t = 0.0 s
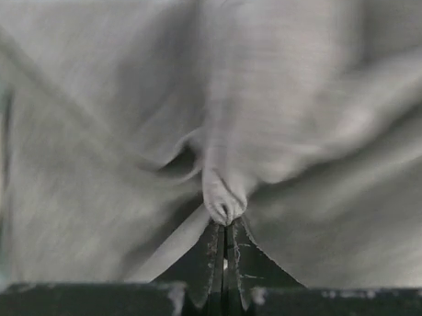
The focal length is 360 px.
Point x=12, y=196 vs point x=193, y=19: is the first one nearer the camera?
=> yes
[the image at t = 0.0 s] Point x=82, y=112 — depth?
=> 19.6 cm or so.
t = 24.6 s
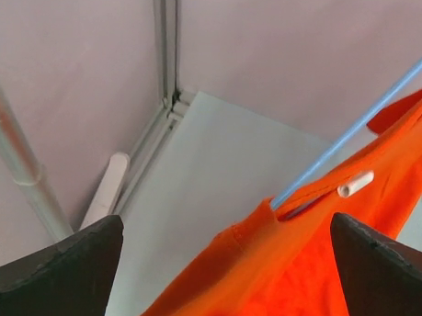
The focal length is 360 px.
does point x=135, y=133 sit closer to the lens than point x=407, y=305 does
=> no
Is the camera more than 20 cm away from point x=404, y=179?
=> yes
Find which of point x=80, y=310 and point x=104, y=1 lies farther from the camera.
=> Point x=104, y=1 is more distant.
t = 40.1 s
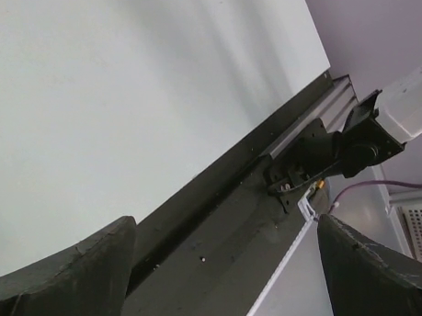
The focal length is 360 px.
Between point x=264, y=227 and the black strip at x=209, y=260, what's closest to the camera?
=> Should be the black strip at x=209, y=260.
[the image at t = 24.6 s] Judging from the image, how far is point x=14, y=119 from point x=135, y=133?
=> 38.6 cm
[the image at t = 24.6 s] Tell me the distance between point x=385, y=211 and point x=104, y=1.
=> It comes to 40.6 cm.
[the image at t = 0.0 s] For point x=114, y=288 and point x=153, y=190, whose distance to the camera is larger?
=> Point x=153, y=190 is more distant.
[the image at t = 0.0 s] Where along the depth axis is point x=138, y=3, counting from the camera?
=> About 22.1 cm from the camera.
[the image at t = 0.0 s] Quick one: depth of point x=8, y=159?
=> 18.8 cm or so.
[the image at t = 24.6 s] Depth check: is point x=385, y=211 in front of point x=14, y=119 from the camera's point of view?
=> no
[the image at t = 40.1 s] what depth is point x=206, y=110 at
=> I'd say 41.5 cm.
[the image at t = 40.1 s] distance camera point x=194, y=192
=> Looks like 38.2 cm.
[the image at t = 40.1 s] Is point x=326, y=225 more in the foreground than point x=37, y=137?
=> yes
